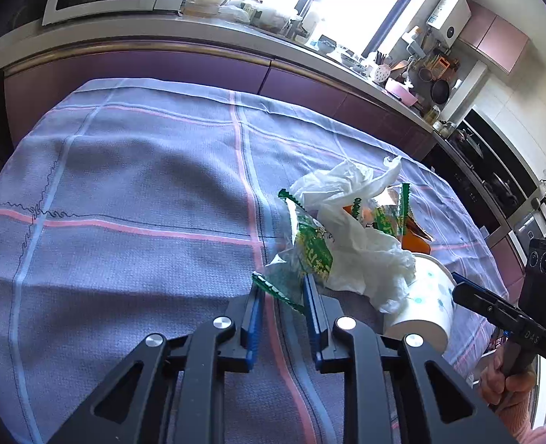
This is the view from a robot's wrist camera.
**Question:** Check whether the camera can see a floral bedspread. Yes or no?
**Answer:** no

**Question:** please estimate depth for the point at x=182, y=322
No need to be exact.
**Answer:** Roughly 10cm.

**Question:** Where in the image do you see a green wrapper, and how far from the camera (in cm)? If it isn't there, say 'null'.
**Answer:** x=280, y=285, 11cm

